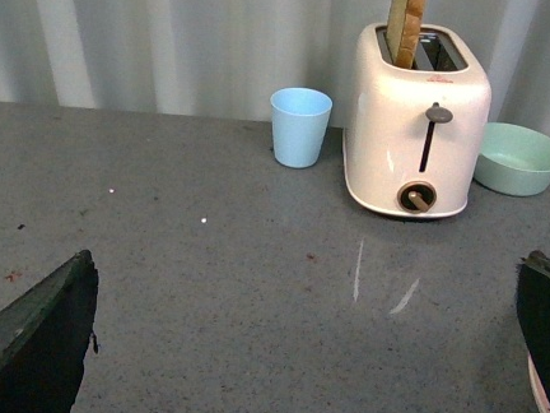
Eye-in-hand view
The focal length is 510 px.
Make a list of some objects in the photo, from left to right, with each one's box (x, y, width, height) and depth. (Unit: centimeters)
light blue cup: [270, 88, 62, 80], 60.0 cm
cream toaster: [344, 24, 147, 194], 49.8 cm

